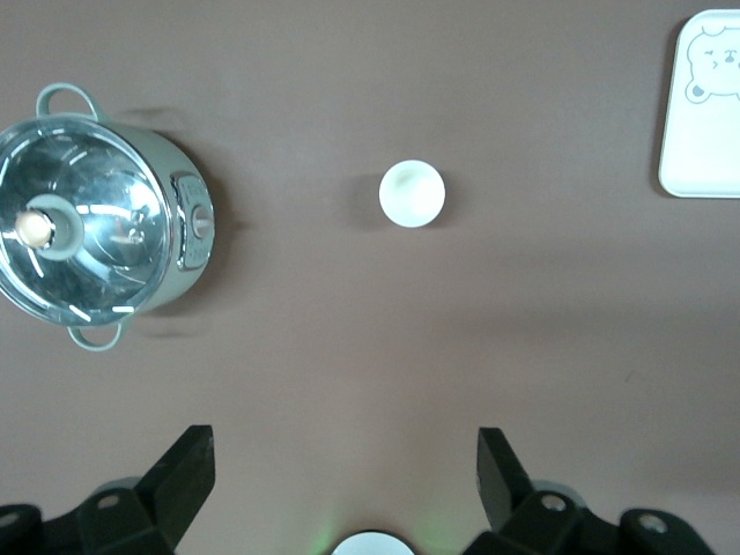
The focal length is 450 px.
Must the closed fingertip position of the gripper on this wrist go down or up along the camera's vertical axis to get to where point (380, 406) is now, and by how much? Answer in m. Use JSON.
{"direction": "down", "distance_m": 0.123}

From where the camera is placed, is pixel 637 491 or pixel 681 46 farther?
pixel 637 491

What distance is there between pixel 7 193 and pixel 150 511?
0.562 metres

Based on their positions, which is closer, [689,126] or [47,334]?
[689,126]

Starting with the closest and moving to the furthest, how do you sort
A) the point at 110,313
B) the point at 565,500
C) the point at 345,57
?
the point at 565,500 → the point at 110,313 → the point at 345,57

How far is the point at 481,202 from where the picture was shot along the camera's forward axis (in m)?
0.606

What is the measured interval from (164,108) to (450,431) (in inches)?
24.23

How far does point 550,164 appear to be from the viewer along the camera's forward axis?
0.591 meters

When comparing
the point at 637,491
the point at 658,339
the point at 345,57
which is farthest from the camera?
the point at 637,491

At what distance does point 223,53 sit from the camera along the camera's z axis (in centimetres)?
58.9

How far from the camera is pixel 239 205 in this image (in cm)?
62.7

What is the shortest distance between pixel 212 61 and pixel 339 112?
182 millimetres

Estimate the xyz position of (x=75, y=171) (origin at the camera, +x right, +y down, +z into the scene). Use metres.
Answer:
(-0.371, -0.138, 0.553)

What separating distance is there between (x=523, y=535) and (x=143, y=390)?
72.3 cm

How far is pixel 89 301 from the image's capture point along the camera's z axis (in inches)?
22.17

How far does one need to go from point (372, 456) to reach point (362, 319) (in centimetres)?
21.8

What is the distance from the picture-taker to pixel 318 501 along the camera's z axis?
0.709m

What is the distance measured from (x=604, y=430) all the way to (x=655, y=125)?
0.431 metres

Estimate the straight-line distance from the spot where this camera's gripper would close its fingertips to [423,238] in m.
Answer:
0.479

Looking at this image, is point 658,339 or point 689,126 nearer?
point 689,126

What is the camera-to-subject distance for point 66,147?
20.47 inches

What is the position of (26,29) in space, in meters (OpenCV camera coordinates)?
(-0.465, -0.339, 0.598)

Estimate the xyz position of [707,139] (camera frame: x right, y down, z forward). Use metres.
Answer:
(0.426, -0.183, 0.568)

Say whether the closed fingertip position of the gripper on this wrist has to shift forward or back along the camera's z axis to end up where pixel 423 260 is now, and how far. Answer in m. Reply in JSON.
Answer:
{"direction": "forward", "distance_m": 0.462}

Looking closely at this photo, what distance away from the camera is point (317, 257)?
0.634 m

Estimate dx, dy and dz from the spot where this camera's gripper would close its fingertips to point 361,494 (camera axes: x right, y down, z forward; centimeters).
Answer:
(-0.9, 27.1, 53.8)

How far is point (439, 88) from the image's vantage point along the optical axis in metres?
0.582
